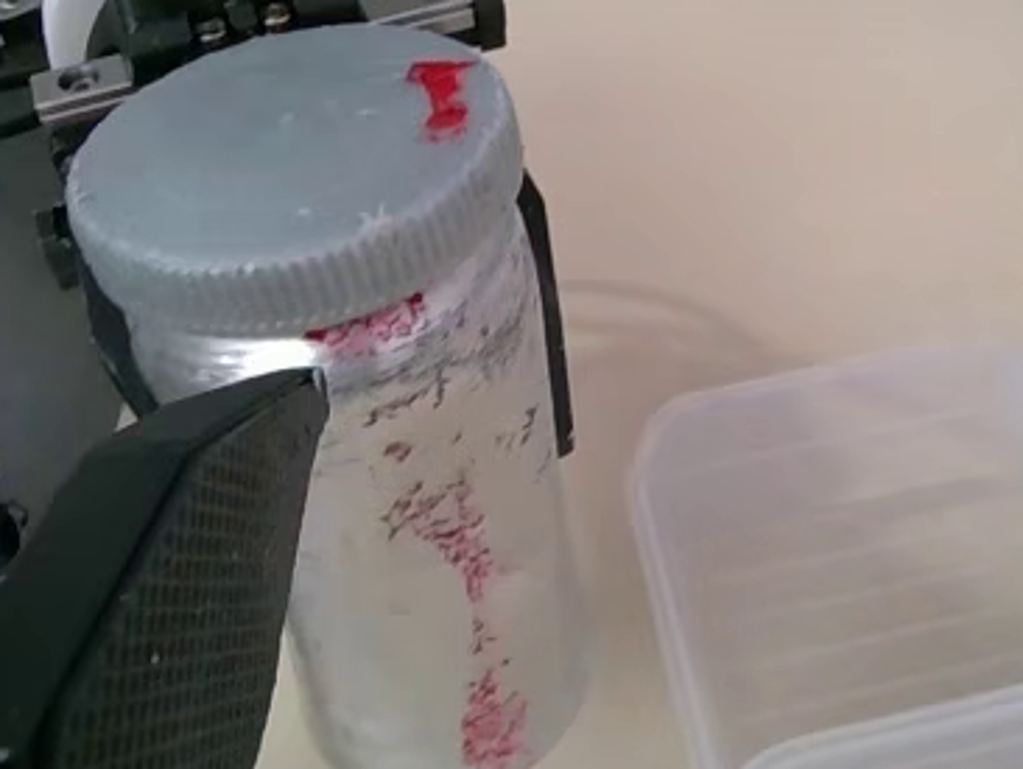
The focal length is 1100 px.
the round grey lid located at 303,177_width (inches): 2
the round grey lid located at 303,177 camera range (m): 0.12
